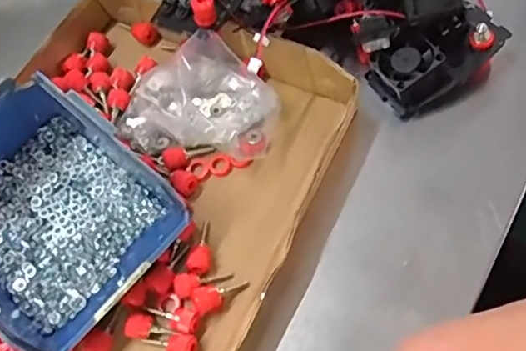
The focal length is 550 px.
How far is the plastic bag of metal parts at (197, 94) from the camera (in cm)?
39.0
